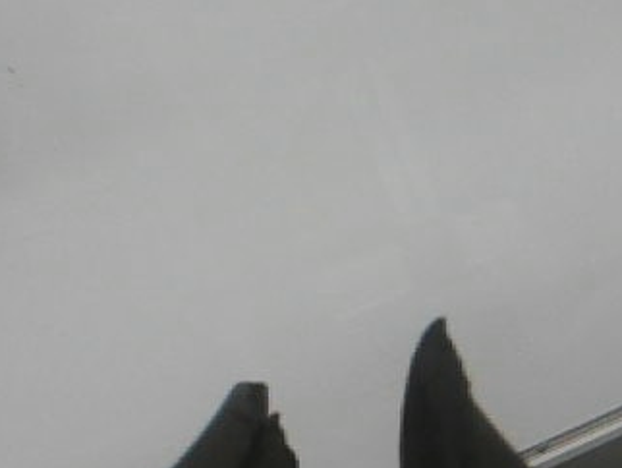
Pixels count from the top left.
1. how much farther is the point at 601,354 compared to the point at 240,225
Answer in metres.
Close to 0.084 m.
2. how much farther is the point at 424,240 compared to the point at 28,28
Answer in metres.
Close to 0.080 m.
3. how much farther is the point at 122,395 compared to the point at 87,35
Answer in metres.
Close to 0.062 m.
4. distance from camera to the point at 418,275? Answer in metres.
0.410 m or so.
5. How far apart, point to point, are the point at 87,35 and the point at 240,225? Answer in metres.
approx 0.093 m
